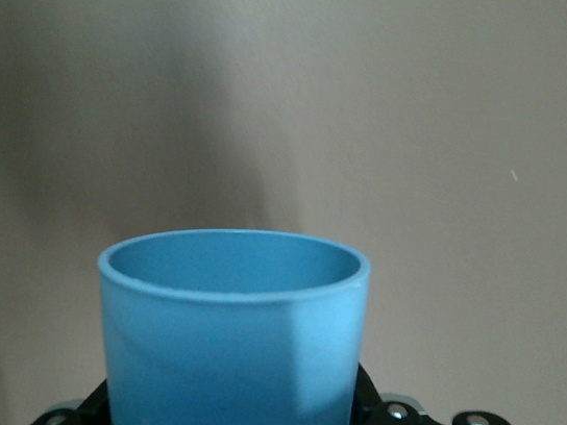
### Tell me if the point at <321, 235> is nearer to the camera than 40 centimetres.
yes

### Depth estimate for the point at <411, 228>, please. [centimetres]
approx. 23.5 centimetres

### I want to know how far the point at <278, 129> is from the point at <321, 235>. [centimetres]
approx. 6.4 centimetres

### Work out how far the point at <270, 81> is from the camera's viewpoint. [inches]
approx. 9.0 inches

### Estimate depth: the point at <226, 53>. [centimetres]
approx. 22.5 centimetres

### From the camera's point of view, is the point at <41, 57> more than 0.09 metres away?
yes

